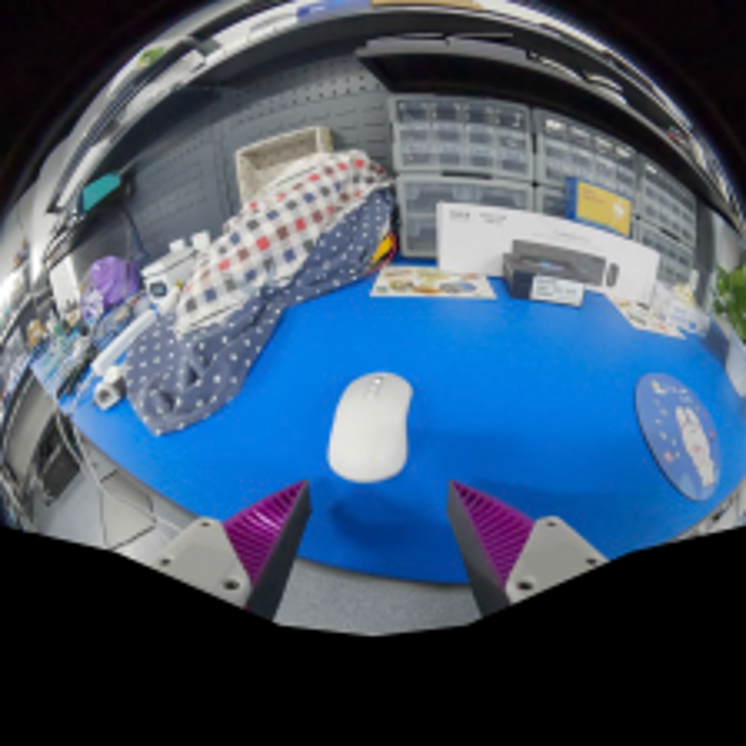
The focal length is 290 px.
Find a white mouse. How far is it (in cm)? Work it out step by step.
Pixel: (368, 431)
Edges: (335, 424), (405, 431)
Size in the image = √((405 − 335)² + (431 − 424)²) = 70 px
Actual size ≈ 5.5 cm
Distance = focal length × actual size / size in the image = 290 × 5.5 / 70 = 22.8 cm
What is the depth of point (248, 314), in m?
0.39
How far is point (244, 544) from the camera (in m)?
0.09
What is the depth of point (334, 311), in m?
0.44
